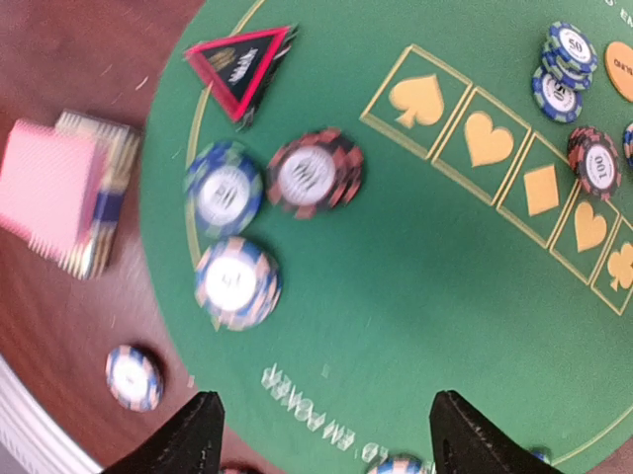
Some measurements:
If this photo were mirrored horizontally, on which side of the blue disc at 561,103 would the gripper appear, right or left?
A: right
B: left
A
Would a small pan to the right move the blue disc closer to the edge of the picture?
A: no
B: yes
A
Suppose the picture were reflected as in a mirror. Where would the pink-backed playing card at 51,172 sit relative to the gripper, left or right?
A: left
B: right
B
